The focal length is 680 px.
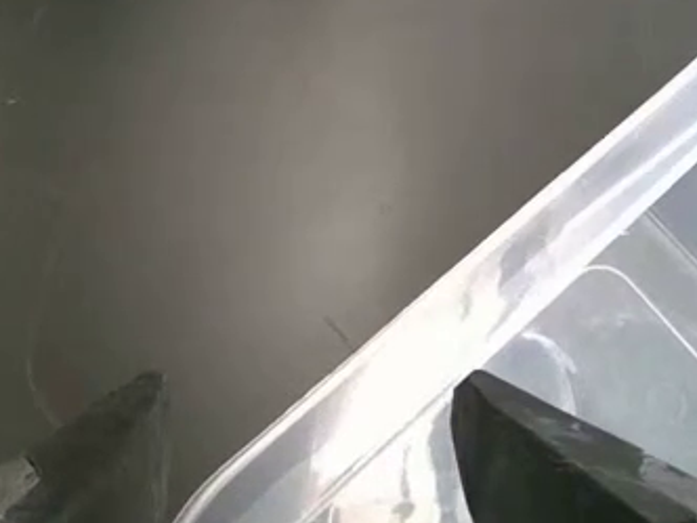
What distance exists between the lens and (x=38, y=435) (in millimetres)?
207

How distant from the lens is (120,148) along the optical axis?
0.808 ft

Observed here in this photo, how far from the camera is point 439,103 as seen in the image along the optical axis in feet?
0.944

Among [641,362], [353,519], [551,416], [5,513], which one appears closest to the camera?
[5,513]

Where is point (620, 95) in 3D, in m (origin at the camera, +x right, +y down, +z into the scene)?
(0.113, -0.070, 0.311)

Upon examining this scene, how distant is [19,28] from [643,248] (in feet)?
0.853

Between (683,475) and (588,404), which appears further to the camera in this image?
(588,404)

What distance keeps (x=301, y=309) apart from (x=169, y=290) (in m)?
0.048

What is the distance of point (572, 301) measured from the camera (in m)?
0.272

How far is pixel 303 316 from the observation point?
24.4 cm

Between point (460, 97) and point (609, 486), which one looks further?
point (460, 97)

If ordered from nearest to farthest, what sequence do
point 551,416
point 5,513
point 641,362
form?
1. point 5,513
2. point 551,416
3. point 641,362

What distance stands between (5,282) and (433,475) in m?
0.161

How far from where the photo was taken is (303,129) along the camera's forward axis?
268 millimetres

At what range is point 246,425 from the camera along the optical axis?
0.742 ft

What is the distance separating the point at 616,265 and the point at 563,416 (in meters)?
0.207

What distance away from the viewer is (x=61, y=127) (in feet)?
0.798

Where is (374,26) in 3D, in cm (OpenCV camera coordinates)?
(1.0, -9.8, 29.3)

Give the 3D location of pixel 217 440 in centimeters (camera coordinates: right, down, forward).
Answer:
(-4.4, 6.0, 22.2)

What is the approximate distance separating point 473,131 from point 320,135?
6.4 centimetres

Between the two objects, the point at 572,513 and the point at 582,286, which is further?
the point at 582,286

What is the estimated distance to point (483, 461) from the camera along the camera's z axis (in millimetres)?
95

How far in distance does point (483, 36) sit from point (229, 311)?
6.46 inches
